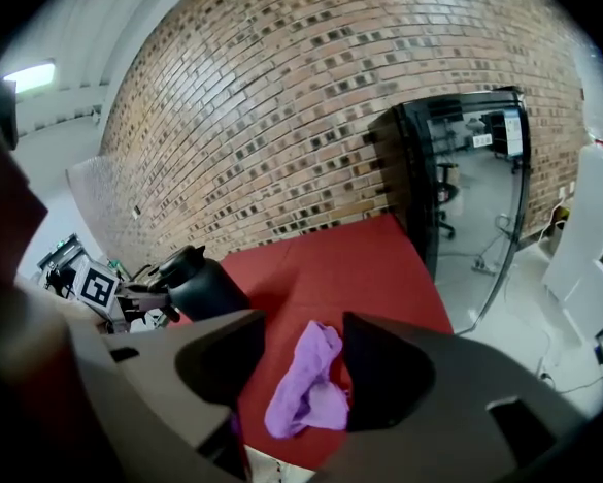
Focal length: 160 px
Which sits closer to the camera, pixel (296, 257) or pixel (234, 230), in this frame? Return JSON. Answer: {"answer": "pixel (296, 257)"}
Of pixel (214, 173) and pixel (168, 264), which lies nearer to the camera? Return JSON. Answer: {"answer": "pixel (168, 264)"}
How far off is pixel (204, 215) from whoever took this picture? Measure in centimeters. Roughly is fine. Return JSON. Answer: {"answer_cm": 100}
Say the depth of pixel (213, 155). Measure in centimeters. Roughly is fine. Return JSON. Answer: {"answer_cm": 74}
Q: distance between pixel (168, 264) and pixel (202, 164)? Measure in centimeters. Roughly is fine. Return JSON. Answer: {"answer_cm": 81}
